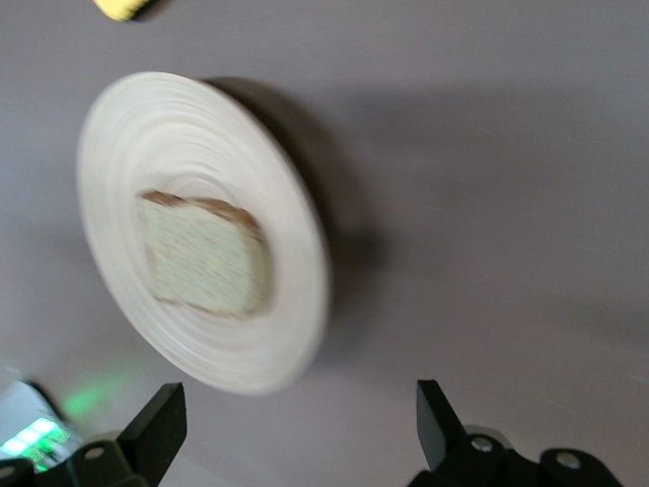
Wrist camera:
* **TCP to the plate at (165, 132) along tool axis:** 187 mm.
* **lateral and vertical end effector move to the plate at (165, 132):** 125 mm left, 135 mm up.
